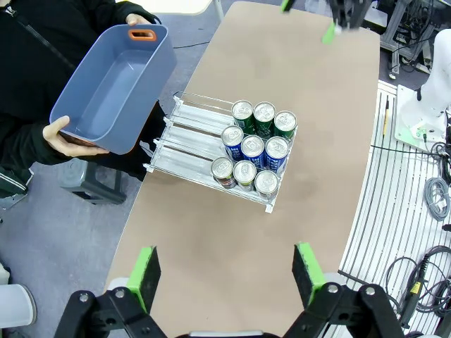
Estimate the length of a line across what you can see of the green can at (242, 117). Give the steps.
True size ≈ 4.4 cm
Edge pixels: (234, 118), (253, 116)
Size in pixels = √((253 − 234)² + (118 − 116)²) = 19 px
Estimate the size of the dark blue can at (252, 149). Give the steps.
True size ≈ 5.9 cm
Edge pixels: (252, 135), (252, 162)
Size in pixels = 162 − 135 = 27 px
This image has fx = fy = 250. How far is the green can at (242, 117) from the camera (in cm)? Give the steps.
Distance = focal length × true size ÷ size in pixels = 250 × 4.4 ÷ 19 = 57.9 cm
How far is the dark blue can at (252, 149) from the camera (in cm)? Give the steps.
Distance = focal length × true size ÷ size in pixels = 250 × 5.9 ÷ 27 = 54.6 cm
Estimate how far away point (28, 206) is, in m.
1.811
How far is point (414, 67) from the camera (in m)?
1.606
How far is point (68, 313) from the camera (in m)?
0.068
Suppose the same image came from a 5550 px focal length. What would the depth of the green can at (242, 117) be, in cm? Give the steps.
Distance = focal length × true size ÷ size in pixels = 5550 × 4.4 ÷ 19 = 1285.3 cm
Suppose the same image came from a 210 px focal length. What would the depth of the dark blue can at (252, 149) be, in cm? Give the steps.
Distance = focal length × true size ÷ size in pixels = 210 × 5.9 ÷ 27 = 45.9 cm
